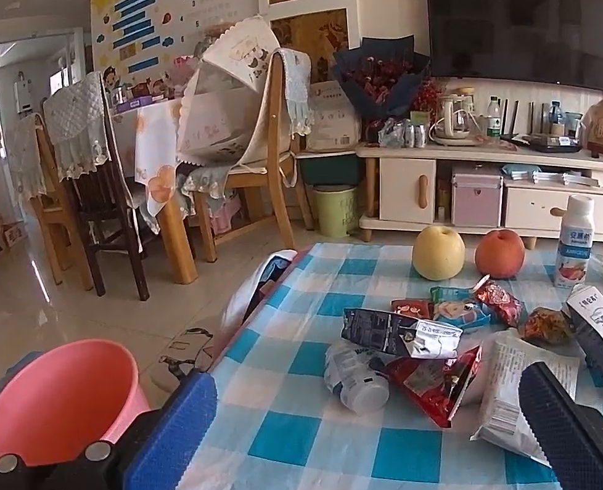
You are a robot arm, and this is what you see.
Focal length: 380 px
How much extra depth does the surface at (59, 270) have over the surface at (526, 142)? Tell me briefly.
Something like 1.6 feet.
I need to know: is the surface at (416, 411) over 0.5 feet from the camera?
Yep
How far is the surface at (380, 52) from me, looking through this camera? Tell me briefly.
Approximately 5.3 feet.
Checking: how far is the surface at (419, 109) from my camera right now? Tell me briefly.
Depth: 5.3 feet.
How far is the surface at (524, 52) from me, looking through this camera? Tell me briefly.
Around 4.5 feet.
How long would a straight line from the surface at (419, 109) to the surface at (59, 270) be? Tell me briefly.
7.1 feet or so.
